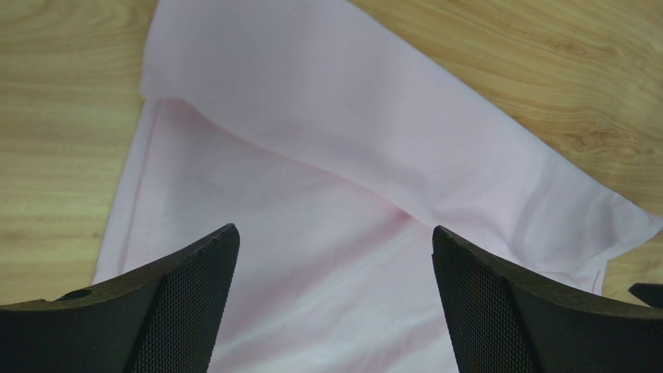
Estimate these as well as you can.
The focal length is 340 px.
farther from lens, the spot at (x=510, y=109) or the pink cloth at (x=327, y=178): The spot at (x=510, y=109).
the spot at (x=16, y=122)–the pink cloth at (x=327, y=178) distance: 7 inches.
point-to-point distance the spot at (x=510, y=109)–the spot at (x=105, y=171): 12 inches.
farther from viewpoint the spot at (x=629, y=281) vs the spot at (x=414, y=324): The spot at (x=629, y=281).
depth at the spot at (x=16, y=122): 7 inches.
